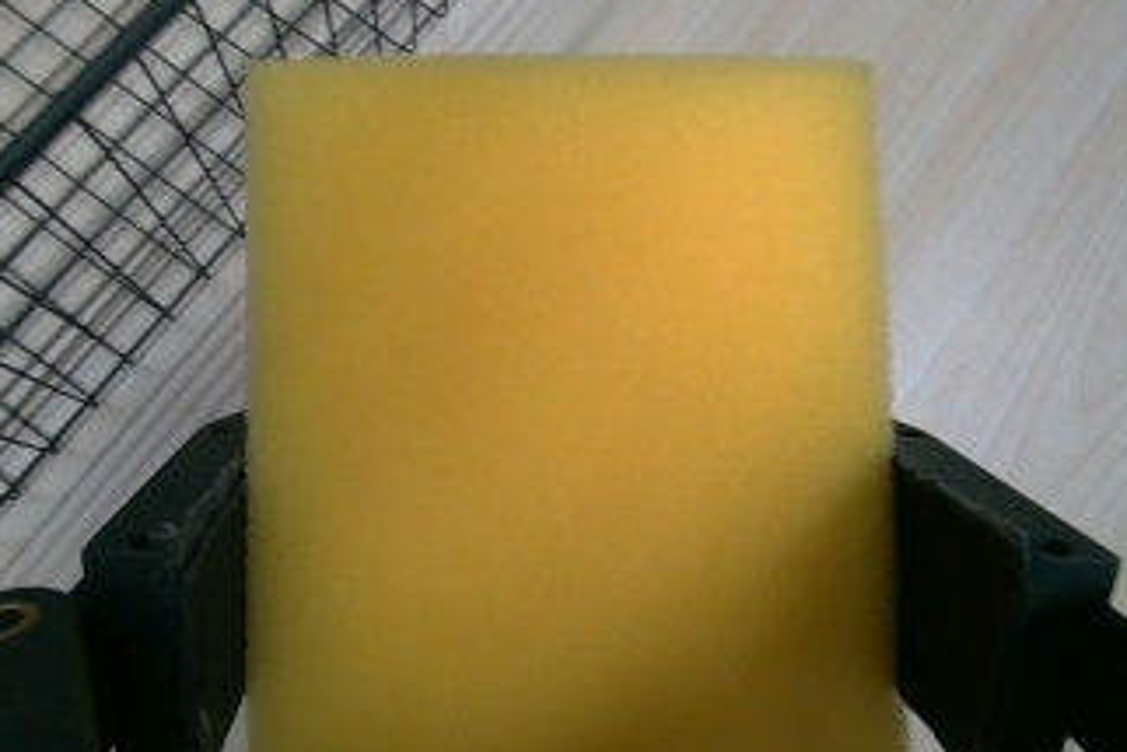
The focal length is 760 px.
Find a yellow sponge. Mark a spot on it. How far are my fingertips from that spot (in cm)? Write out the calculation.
Where the fingertips would meet: at (555, 446), depth ~ 11.2 cm
Yellow sponge: at (572, 592), depth ~ 7.2 cm
Forward = object depth - fingertip depth = 7.2 - 11.2 = -4.0 cm
Right of the fingertips ~ -0.2 cm
Down from the fingertips ~ 1.2 cm
Distance = sqrt(forward**2 + right**2 + down**2) = sqrt((-4.0)**2 + (-0.2)**2 + 1.2**2) = 4.2 cm
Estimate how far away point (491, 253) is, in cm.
7.1
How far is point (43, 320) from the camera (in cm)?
18.0
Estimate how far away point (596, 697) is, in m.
0.072
